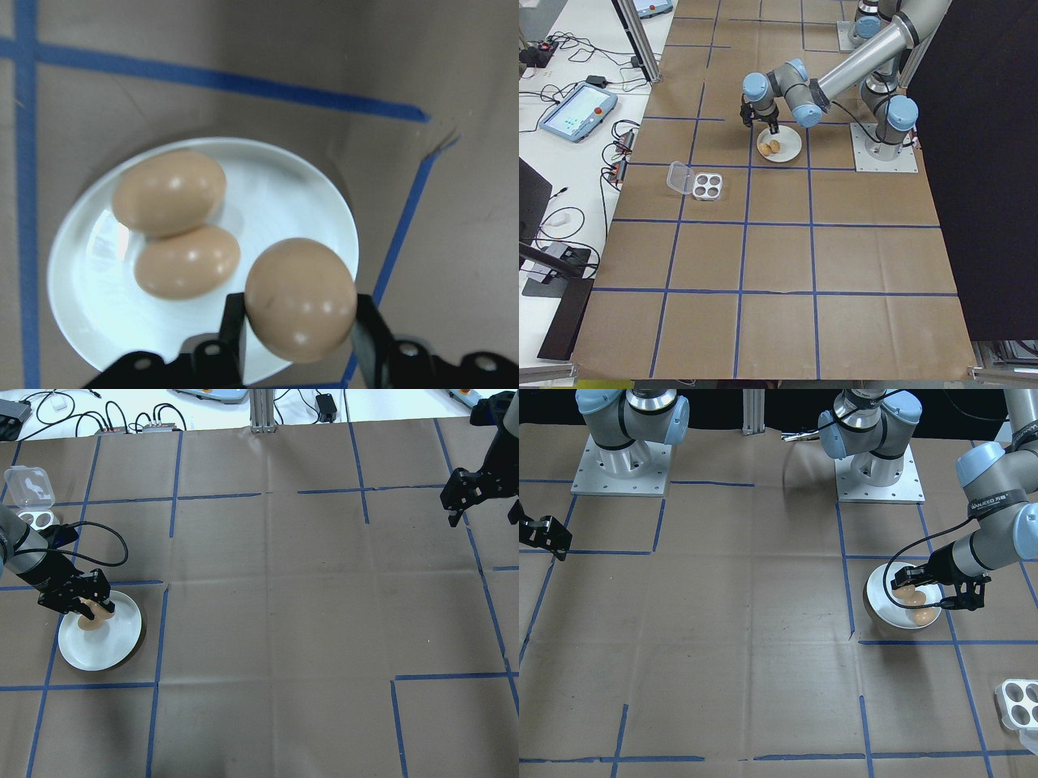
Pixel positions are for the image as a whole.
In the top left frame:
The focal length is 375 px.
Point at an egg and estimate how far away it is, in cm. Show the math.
Pixel: (300, 299)
Opposite edges: (266, 249), (335, 350)
Size in pixels = √((335 - 266)² + (350 - 249)²) = 122 px
Actual size ≈ 4.0 cm
Distance = focal length × actual size / size in pixels = 375 × 4.0 / 122 = 12.3 cm
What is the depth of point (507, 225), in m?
0.292
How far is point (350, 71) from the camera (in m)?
0.216
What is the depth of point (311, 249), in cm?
12.9
